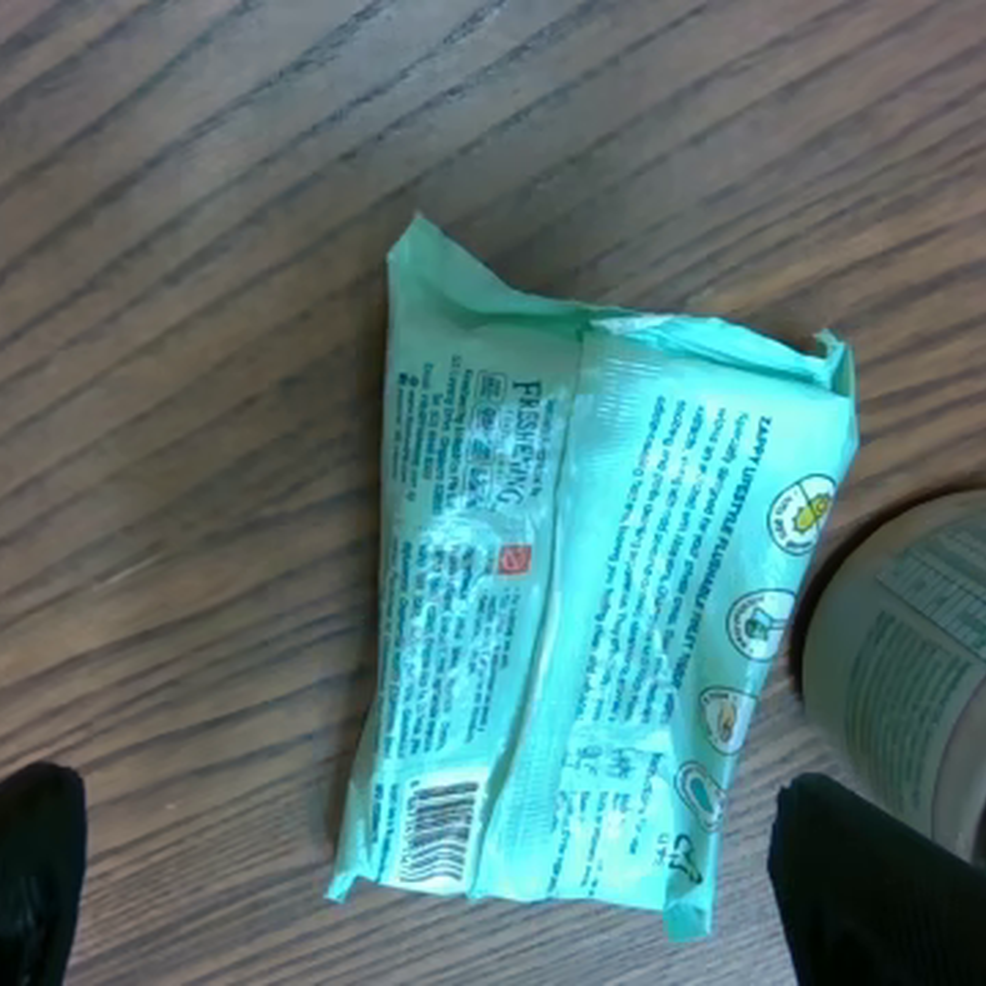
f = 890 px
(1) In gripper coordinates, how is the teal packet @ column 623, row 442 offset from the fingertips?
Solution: right by 1.1 in, up by 0.9 in, forward by 2.0 in
